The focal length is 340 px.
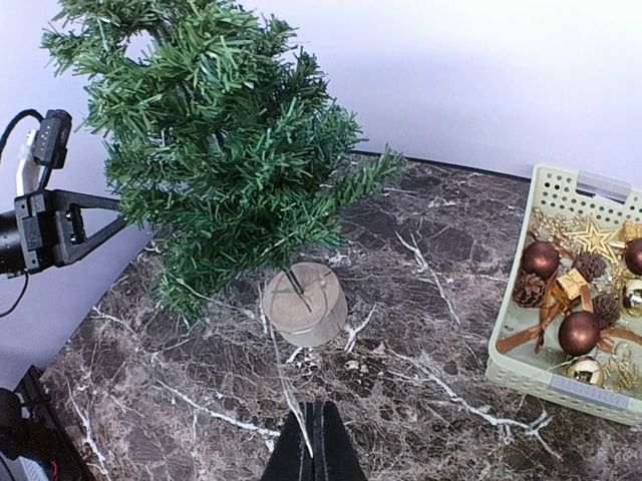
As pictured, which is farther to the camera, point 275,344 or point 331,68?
point 331,68

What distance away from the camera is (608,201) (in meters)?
0.341

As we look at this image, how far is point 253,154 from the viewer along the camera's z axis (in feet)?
0.680

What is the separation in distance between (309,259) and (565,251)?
0.363m

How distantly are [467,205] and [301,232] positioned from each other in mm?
348

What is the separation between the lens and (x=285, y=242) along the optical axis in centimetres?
24.4

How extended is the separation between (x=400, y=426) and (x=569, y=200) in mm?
369

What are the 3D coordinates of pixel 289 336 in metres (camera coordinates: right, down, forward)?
(-0.026, 0.111, 0.390)

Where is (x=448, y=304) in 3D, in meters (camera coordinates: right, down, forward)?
(0.165, 0.076, 0.387)

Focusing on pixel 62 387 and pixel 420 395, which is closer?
pixel 420 395

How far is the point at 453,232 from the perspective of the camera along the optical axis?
1.492ft

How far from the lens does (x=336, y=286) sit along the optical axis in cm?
39.2

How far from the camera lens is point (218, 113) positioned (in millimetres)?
188

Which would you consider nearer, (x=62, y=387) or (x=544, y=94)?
(x=544, y=94)

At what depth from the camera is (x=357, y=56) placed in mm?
519

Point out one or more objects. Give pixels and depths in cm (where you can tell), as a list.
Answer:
- gold star (592,238): 35.5 cm
- ornament basket (510,301)

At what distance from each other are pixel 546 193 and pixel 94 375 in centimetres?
73.8

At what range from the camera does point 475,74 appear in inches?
17.03
